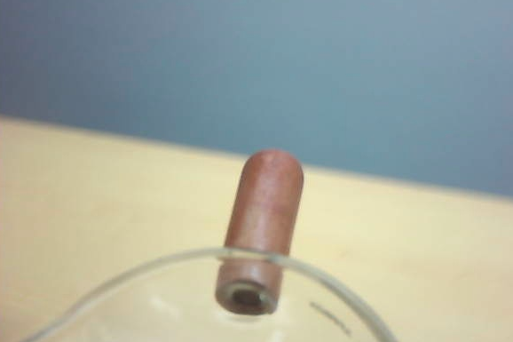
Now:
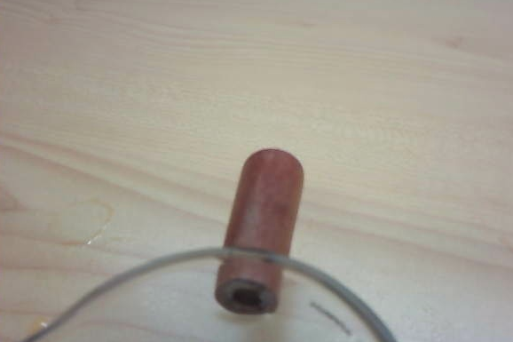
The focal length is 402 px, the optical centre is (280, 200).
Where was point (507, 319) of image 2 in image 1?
out of view
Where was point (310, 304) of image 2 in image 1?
moved
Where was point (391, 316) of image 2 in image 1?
out of view
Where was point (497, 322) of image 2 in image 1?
out of view
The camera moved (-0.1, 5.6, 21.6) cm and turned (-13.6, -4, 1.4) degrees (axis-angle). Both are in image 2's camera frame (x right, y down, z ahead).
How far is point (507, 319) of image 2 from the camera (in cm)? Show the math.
Same point in image 1: out of view, so can't triangulate
Estimated depth ≈ 12.3 cm
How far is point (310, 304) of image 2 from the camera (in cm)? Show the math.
Same point in image 1: it moved, so can't triangulate
Estimated depth ≈ 12.7 cm
